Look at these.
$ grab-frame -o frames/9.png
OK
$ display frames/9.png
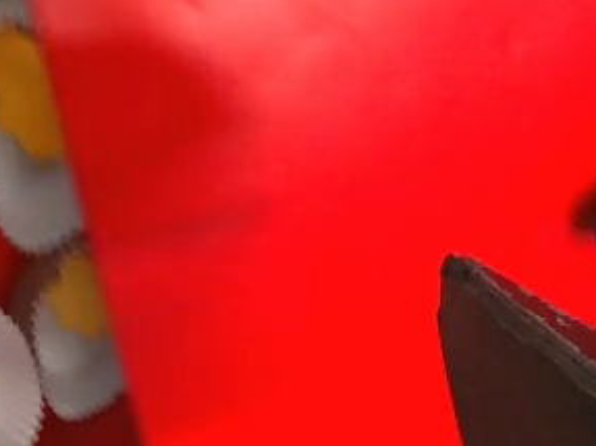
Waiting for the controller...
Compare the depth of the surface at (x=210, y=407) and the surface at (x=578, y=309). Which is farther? surface at (x=578, y=309)
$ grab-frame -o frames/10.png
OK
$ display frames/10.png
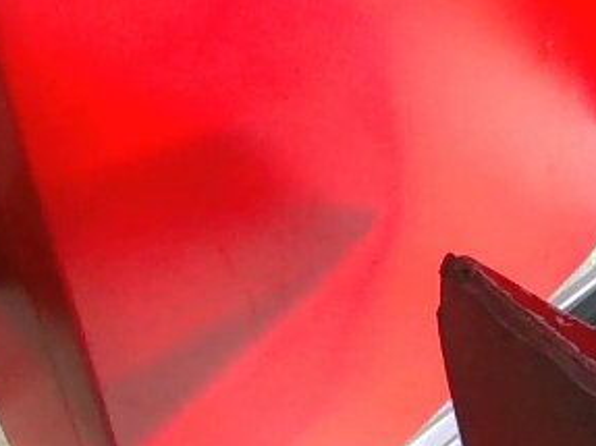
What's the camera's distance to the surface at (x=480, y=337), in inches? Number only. 5.1
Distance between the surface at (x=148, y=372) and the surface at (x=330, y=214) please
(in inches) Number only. 1.7
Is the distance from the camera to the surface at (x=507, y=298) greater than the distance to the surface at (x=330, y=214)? No
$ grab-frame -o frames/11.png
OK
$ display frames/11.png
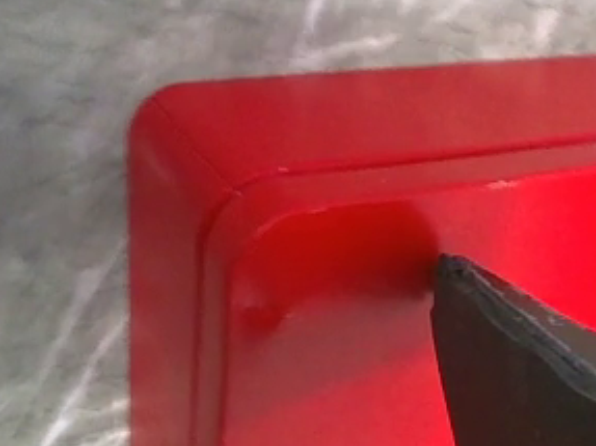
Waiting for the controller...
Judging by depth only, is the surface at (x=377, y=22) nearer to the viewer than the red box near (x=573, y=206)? No
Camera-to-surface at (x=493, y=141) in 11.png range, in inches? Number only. 6.5
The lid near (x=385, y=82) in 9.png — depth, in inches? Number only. 8.2
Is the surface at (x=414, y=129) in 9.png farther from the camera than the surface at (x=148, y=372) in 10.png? Yes
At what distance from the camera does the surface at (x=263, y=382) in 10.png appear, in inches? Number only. 6.2
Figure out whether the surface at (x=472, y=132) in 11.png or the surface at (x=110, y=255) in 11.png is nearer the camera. surface at (x=472, y=132) in 11.png
